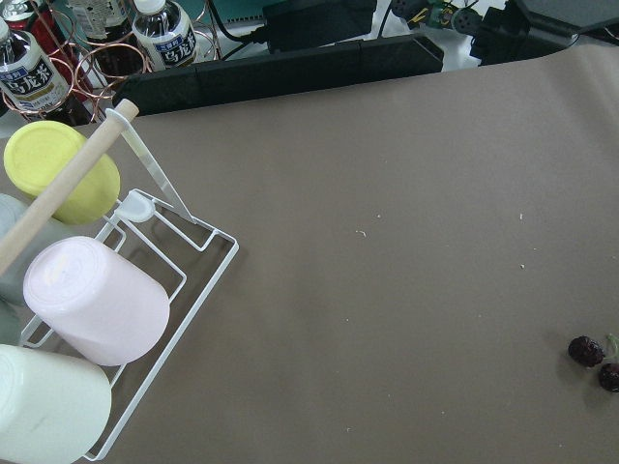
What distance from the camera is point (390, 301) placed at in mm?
432

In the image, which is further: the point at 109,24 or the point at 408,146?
the point at 109,24

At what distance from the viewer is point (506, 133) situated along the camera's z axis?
0.505 meters

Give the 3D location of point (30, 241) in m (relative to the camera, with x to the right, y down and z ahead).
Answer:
(-0.178, 0.004, 0.286)

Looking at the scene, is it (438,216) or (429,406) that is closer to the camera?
(429,406)

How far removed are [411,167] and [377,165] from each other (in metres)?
0.037

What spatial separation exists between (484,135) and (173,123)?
0.354 m

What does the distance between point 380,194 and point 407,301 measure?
0.385 feet

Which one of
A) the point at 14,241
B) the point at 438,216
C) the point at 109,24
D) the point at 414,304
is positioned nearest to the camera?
the point at 14,241

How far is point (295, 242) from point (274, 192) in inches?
2.44

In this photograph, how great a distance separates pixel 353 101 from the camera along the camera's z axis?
528 millimetres

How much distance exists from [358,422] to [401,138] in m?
0.301

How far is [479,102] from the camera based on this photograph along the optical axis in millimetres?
523

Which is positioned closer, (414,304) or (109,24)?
(414,304)

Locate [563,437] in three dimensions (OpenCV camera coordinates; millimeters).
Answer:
(216, 173, 381)

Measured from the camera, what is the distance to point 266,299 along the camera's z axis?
1.428 feet

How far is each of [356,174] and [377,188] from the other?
0.028 metres

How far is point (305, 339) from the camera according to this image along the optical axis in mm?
419

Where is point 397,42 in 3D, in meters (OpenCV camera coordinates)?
(0.098, -0.214, 0.499)

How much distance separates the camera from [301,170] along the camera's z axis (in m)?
0.492

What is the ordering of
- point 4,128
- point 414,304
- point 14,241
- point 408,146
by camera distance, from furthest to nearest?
1. point 4,128
2. point 408,146
3. point 414,304
4. point 14,241

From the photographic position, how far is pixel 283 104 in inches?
20.81

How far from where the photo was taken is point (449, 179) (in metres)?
0.484
